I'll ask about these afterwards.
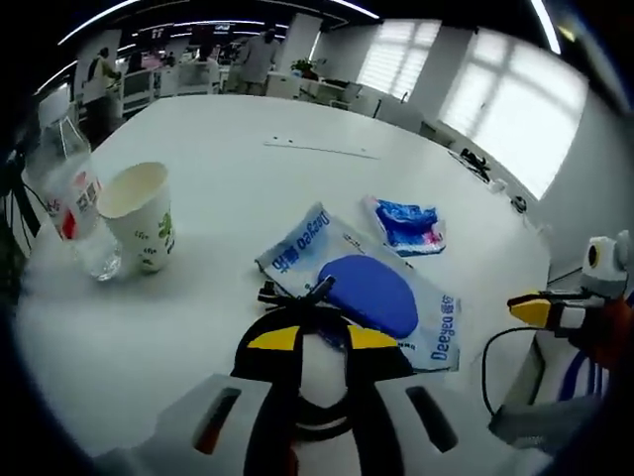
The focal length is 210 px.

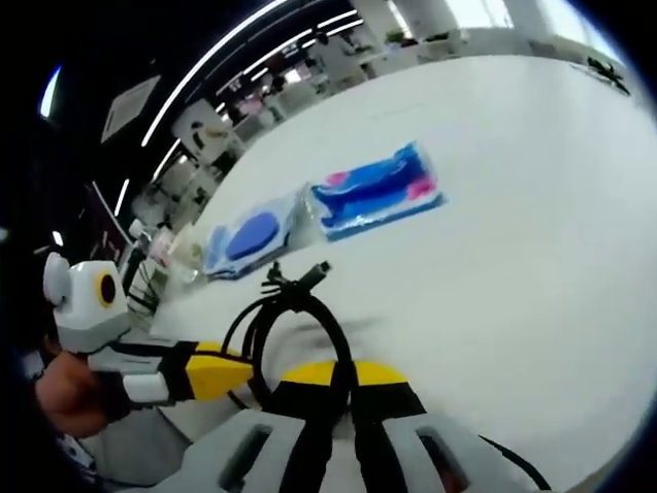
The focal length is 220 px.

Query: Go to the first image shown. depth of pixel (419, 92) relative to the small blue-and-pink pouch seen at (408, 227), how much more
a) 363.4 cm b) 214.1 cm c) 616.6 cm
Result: b
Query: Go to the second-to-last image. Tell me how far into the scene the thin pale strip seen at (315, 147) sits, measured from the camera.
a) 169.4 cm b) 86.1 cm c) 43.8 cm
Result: c
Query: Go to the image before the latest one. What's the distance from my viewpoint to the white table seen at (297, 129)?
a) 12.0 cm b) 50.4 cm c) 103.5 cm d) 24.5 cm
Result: b
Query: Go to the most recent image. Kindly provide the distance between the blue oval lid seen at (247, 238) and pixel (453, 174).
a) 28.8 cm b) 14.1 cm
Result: a
